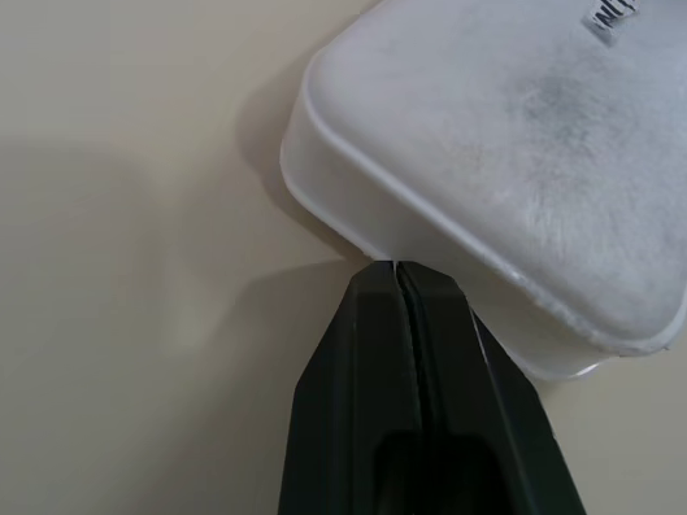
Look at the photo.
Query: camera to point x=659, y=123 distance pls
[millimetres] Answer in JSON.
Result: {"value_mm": 110}
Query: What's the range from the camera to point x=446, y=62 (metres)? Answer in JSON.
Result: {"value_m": 0.098}
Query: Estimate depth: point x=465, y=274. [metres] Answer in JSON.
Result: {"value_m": 0.093}
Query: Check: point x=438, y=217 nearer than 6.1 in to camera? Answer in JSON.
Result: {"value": true}
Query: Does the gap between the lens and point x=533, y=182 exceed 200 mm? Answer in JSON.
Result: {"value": false}
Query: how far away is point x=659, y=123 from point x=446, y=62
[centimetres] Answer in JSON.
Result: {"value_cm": 5.3}
